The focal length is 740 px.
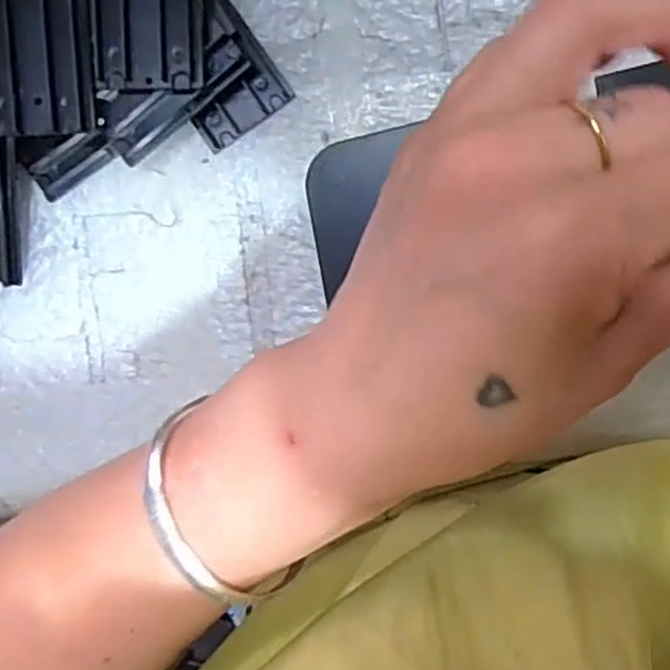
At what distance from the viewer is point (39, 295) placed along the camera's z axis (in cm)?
28.8

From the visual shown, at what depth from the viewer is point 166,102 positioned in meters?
0.26

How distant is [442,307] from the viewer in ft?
0.49

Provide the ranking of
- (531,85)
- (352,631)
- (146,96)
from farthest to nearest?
(146,96), (352,631), (531,85)

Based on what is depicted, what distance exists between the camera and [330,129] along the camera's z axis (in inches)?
10.38

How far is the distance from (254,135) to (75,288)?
0.09 meters

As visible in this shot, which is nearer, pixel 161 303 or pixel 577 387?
pixel 577 387

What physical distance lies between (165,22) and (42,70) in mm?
43

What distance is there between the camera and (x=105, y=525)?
0.20 metres

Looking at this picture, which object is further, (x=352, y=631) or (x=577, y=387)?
(x=352, y=631)

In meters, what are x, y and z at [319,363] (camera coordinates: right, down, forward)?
(-0.003, 0.006, 0.174)

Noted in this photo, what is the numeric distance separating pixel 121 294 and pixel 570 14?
191mm

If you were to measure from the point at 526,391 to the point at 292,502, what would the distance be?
0.06 meters

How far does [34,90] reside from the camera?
25.7cm

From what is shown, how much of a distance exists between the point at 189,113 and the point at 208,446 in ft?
0.42

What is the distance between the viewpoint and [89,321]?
28.8 centimetres

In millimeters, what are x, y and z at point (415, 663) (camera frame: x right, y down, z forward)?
(19, 73, 168)

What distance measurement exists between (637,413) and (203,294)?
163 mm

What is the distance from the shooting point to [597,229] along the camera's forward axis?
0.423 ft

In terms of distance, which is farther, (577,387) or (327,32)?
(327,32)

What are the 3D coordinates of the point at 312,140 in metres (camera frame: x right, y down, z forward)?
(-0.007, -0.070, 0.266)

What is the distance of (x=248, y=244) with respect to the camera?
0.28 m

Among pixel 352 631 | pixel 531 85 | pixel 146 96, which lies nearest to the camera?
pixel 531 85
